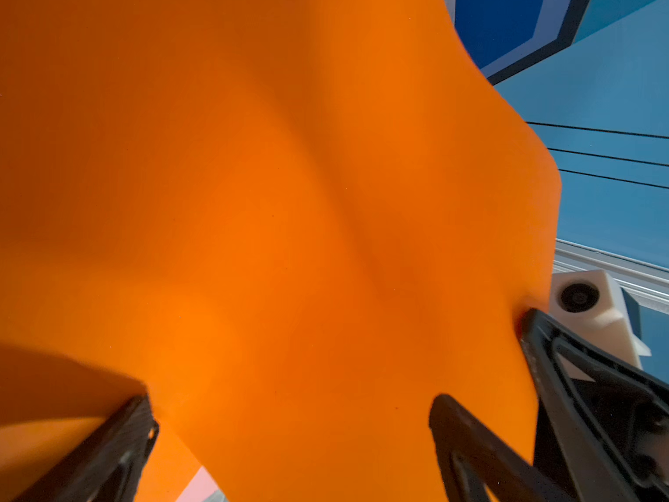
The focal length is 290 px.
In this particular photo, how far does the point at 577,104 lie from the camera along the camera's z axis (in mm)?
300

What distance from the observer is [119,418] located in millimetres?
74

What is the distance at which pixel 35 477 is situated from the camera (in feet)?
0.23

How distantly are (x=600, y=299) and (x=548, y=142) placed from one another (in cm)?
20.8

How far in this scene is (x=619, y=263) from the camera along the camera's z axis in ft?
1.66

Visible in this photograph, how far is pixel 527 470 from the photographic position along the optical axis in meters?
0.07

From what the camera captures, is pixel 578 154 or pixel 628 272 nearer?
pixel 578 154

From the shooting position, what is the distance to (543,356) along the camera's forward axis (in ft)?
0.52

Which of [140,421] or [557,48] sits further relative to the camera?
[557,48]

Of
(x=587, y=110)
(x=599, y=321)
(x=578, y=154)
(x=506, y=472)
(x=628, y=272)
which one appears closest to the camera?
(x=506, y=472)

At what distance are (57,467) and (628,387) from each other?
0.729ft

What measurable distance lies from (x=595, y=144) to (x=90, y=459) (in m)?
0.44

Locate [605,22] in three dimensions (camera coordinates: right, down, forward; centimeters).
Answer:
(18.6, -15.0, 23.3)

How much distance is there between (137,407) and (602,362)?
205 mm

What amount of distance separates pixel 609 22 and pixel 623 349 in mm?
206

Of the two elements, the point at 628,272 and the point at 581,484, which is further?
the point at 628,272

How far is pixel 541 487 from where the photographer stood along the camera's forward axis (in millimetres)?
70

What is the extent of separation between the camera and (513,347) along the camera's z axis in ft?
0.57

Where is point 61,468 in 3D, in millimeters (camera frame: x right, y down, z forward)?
(-60, 45, 58)

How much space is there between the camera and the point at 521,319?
0.18 m

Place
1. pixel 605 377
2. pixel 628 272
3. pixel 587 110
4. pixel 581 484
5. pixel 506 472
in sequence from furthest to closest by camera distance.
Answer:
1. pixel 628 272
2. pixel 587 110
3. pixel 605 377
4. pixel 581 484
5. pixel 506 472

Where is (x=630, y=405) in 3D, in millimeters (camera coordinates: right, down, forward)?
(135, 67, 160)

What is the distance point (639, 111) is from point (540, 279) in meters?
0.21
